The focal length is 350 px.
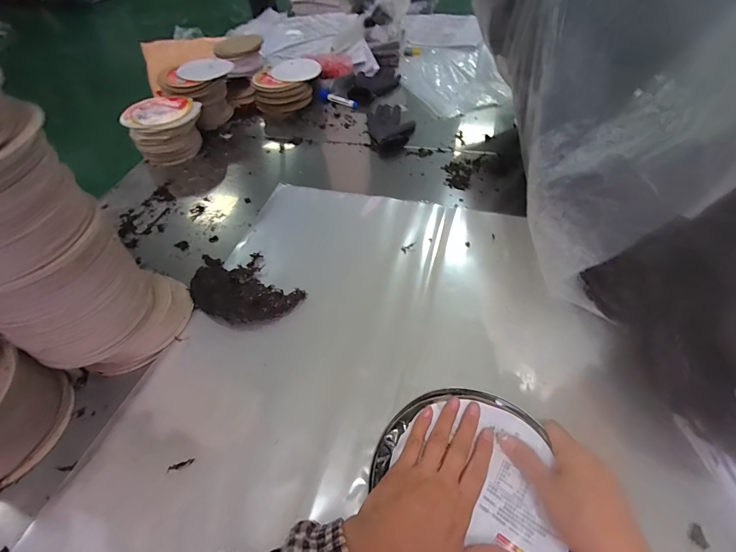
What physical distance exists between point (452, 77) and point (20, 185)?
1067 millimetres

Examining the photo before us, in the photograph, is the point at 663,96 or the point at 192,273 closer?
the point at 663,96

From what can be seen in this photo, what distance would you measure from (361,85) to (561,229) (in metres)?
0.818

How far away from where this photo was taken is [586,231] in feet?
1.373

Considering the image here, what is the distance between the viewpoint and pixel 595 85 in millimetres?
446

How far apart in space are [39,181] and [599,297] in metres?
0.691

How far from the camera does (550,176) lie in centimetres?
45.2

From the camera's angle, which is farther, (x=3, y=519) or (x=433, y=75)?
(x=433, y=75)

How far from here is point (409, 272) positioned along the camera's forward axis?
0.613 meters

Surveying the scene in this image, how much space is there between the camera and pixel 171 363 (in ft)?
1.660

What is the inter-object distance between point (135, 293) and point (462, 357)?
54.2 cm

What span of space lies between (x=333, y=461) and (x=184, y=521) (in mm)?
172

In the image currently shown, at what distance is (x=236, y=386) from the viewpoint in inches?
18.94

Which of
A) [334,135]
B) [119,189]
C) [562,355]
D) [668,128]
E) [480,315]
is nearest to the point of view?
[668,128]

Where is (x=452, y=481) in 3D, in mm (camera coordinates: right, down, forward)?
(75, 184, 315)

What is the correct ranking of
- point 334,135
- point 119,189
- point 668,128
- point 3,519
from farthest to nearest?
point 334,135, point 119,189, point 3,519, point 668,128

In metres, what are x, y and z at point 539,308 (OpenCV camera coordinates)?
(0.300, 0.057, 0.618)

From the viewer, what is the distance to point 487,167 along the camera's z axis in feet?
2.596

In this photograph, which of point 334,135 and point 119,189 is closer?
point 119,189

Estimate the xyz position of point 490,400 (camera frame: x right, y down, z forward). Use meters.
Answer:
(0.130, 0.132, 0.373)

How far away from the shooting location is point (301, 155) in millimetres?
846

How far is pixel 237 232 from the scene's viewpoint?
2.249 ft

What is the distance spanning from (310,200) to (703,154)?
546 mm
